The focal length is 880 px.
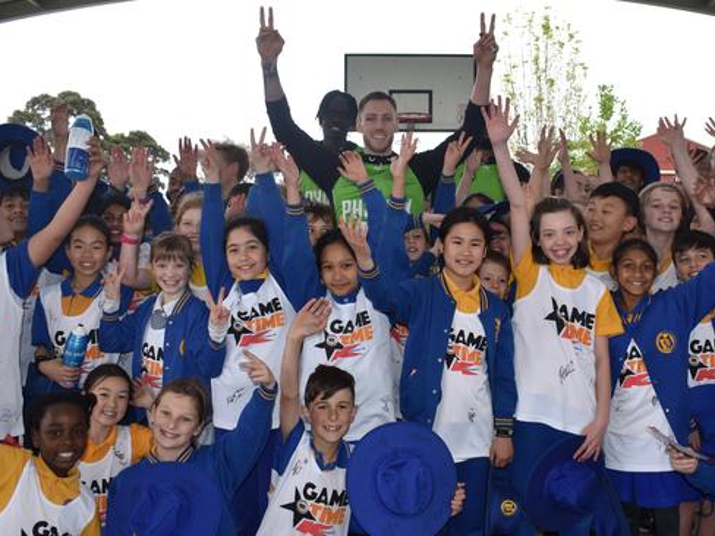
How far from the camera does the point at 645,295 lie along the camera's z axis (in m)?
4.26

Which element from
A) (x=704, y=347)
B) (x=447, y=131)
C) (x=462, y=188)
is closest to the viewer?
(x=704, y=347)

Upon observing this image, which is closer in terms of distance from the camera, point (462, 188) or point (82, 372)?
point (82, 372)

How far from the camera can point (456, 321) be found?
4.03 m

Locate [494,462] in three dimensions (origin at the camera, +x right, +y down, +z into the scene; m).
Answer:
(0.63, 0.89, 4.00)

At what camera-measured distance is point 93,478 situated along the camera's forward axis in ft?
13.0

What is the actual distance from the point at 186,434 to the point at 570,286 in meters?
1.88

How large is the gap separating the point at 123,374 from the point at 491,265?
185 cm

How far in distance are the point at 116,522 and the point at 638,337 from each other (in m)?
2.49

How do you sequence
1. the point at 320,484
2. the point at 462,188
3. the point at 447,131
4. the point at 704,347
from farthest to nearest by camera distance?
the point at 447,131 → the point at 462,188 → the point at 704,347 → the point at 320,484

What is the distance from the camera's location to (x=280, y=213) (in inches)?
171

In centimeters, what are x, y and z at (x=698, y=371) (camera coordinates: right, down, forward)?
(172, 52, 437)

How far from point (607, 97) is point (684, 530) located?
20.9m

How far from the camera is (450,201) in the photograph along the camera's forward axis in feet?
17.7

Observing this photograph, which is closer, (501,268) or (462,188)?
(501,268)

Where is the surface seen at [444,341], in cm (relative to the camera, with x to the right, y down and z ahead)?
(40, 34, 399)

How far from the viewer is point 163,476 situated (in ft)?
11.8

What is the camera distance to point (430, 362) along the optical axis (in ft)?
13.0

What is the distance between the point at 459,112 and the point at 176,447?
9127 mm

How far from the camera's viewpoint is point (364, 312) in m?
4.17

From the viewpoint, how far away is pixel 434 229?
5.32 m

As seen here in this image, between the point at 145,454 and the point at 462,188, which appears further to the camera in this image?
the point at 462,188

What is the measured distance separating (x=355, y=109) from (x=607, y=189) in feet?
6.52
